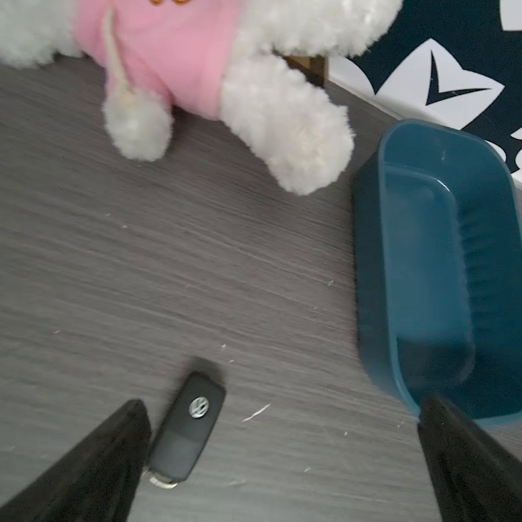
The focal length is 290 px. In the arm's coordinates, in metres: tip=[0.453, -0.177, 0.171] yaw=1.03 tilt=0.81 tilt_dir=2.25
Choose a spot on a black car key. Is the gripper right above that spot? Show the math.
Black car key: at (188, 425)
Where the gripper would land: (214, 372)
Offset right in the picture ~ -0.019 m
Offset up in the picture ~ -0.031 m
Picture right, in the arm's axes = (cos(yaw), sin(yaw)) = (cos(1.03), sin(1.03)) = (0.515, 0.857)
Picture up, in the arm's axes = (-sin(yaw), cos(yaw)) = (-0.857, 0.515)
Move = offset right * picture right + offset up * picture up = -0.019 * (0.515, 0.857) + (-0.031) * (-0.857, 0.515) = (0.017, -0.032) m
Target = tip + move = (0.453, -0.177) + (0.017, -0.032) = (0.470, -0.209) m
Length of the move = sqrt(0.017**2 + (-0.032)**2) = 0.036 m
Lined up (within 0.02 m)? 0.036 >= 0.02, so no
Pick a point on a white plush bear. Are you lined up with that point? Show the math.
White plush bear: at (185, 53)
Where the gripper would land: (214, 372)
Offset right in the picture ~ -0.042 m
Offset up in the picture ~ 0.202 m
Picture right, in the arm's axes = (cos(yaw), sin(yaw)) = (cos(1.03), sin(1.03)) = (0.515, 0.857)
Picture up, in the arm's axes = (-sin(yaw), cos(yaw)) = (-0.857, 0.515)
Move = offset right * picture right + offset up * picture up = -0.042 * (0.515, 0.857) + 0.202 * (-0.857, 0.515) = (-0.195, 0.068) m
Target = tip + move = (0.453, -0.177) + (-0.195, 0.068) = (0.258, -0.109) m
Length of the move = sqrt((-0.195)**2 + 0.068**2) = 0.207 m
Lined up (within 0.02 m)? 0.207 >= 0.02, so no
